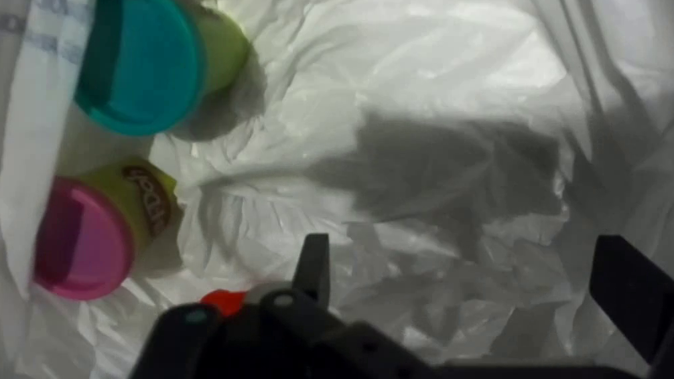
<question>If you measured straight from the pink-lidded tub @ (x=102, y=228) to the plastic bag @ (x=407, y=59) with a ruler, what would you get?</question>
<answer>approximately 13.0 cm</answer>
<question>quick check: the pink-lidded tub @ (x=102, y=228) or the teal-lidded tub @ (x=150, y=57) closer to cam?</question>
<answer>the teal-lidded tub</answer>
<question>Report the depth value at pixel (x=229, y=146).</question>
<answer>approximately 21.0 cm</answer>
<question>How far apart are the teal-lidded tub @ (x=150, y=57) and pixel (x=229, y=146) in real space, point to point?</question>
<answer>approximately 5.6 cm</answer>
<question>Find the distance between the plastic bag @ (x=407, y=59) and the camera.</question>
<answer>approximately 18.8 cm</answer>
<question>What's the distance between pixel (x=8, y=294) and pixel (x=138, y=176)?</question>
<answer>approximately 6.2 cm</answer>
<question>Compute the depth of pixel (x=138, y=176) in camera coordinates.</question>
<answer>approximately 21.3 cm</answer>
